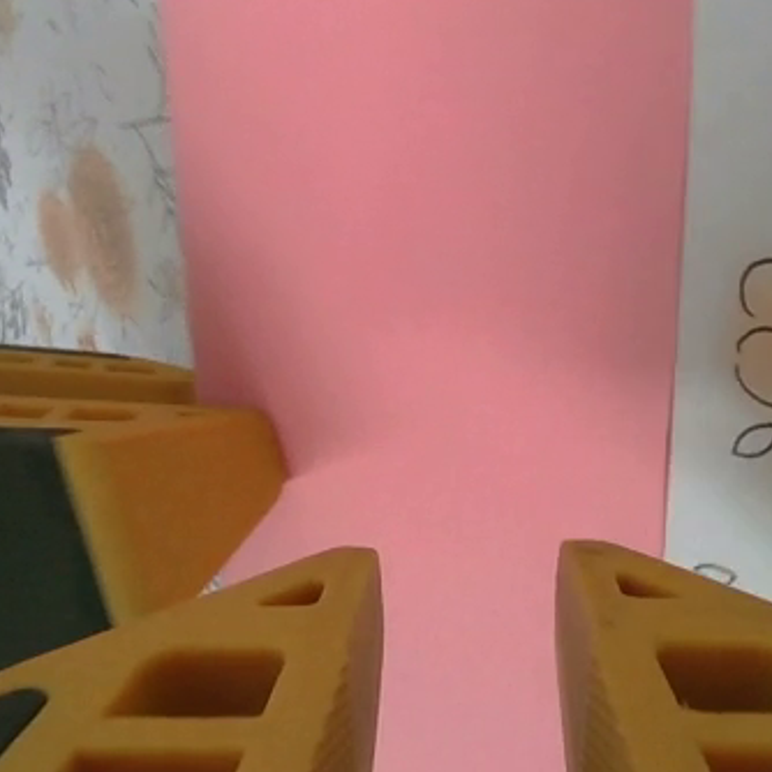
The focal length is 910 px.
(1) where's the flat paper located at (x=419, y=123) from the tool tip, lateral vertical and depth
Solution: Move 0.7 cm left, 3.5 cm up and 4.8 cm forward.
